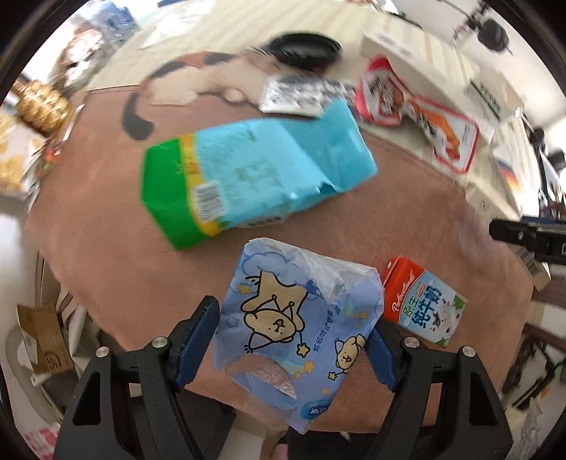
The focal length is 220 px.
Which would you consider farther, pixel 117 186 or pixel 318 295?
pixel 117 186

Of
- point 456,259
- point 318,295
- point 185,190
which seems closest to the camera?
point 318,295

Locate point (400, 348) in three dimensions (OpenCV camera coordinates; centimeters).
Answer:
(4.7, 4.3, 7.0)

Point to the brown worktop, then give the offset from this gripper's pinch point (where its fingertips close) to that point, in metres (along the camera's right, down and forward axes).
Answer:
(105, 219), offset (-0.212, -0.059, 0.063)

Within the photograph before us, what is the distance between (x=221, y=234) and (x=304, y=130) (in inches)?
4.75

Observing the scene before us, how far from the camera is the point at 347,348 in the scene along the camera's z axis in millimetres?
87

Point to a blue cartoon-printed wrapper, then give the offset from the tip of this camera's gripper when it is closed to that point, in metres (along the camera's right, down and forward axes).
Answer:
(301, 318), offset (0.008, 0.001, -0.035)

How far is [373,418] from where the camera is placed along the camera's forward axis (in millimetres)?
171

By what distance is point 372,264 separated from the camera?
184 mm

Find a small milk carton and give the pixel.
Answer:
(424,301)

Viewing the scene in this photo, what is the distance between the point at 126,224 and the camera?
0.192 m

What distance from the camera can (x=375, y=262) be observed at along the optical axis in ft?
0.605

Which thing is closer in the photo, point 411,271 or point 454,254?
point 411,271

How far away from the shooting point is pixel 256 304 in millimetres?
102

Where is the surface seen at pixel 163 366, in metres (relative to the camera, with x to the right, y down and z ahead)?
(-0.043, 0.045, 0.059)

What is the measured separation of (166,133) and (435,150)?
0.309 metres

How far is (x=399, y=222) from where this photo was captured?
0.187 metres

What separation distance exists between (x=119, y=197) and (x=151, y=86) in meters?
0.171

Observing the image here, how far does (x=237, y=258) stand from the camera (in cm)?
18.7

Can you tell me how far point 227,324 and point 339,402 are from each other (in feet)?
0.540
